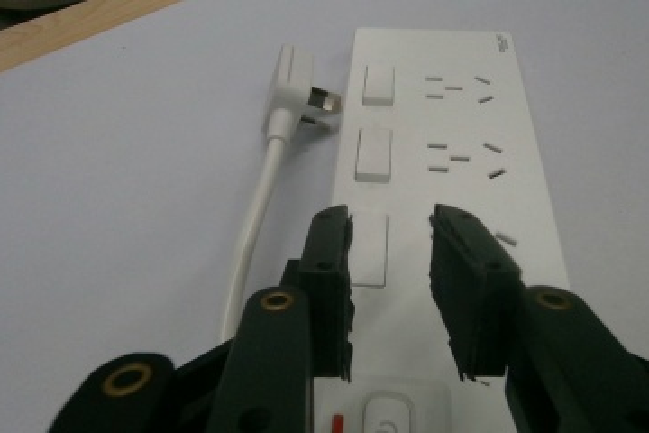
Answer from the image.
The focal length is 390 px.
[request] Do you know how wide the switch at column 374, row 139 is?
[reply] 1.3 cm.
